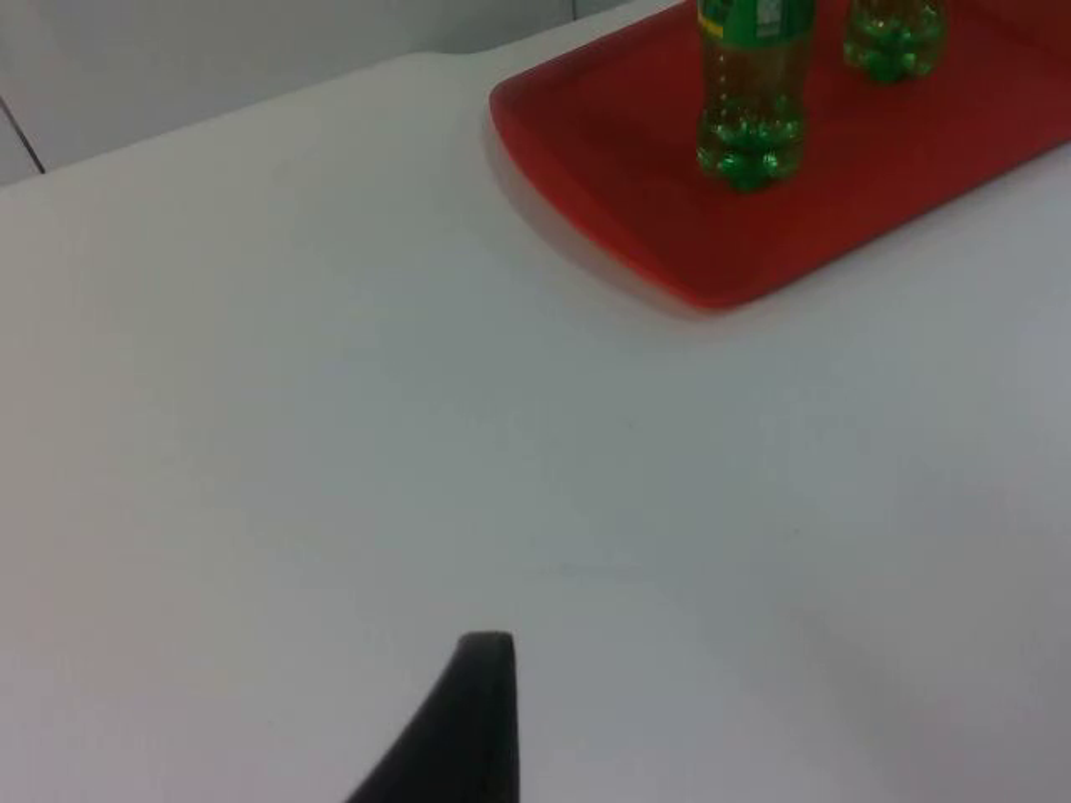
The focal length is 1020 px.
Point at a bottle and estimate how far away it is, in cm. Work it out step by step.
Pixel: (757, 40)
Edges: (705, 94), (802, 95)
Apparent span = sqrt((802 - 705)**2 + (95 - 94)**2) = 97 px
Physical span ~ 5.3 cm
Distance = focal length * physical span / apparent span = 1020 * 5.3 / 97 = 55.7 cm
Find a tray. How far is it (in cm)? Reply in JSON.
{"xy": [596, 124], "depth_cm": 66.0}
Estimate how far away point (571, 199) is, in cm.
59.2
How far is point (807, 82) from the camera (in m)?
0.667
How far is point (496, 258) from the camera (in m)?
0.597
